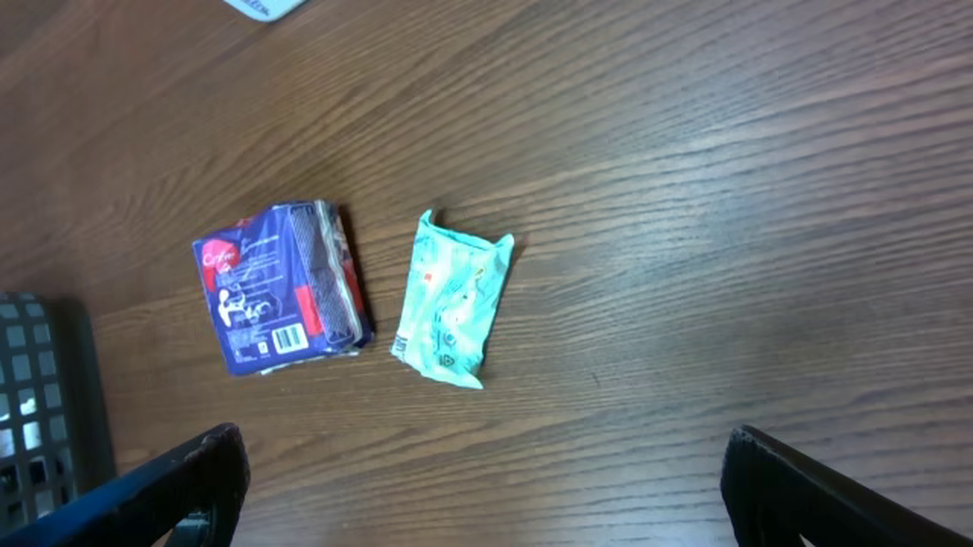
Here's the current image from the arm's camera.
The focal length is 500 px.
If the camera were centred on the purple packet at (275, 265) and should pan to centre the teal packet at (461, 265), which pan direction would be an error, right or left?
left

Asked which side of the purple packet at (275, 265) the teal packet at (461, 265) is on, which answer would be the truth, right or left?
right

